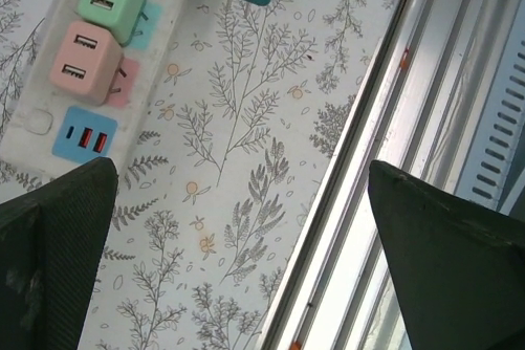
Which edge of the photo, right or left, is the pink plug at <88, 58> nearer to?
left
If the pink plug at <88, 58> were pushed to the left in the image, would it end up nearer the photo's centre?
no
